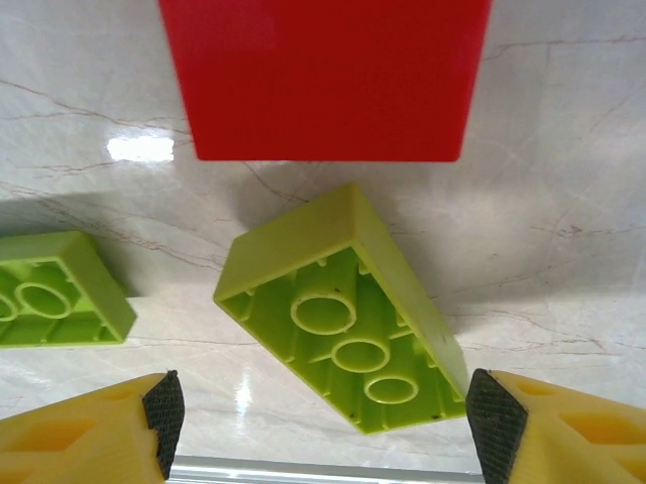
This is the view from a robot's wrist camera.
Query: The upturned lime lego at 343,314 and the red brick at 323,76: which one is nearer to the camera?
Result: The red brick
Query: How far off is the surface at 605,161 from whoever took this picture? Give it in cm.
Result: 7.7 centimetres
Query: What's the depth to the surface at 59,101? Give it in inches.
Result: 3.0 inches
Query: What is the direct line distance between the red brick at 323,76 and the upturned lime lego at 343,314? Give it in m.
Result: 0.051 metres
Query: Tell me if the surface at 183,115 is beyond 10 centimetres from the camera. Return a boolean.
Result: False
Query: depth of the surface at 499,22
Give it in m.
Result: 0.063 metres
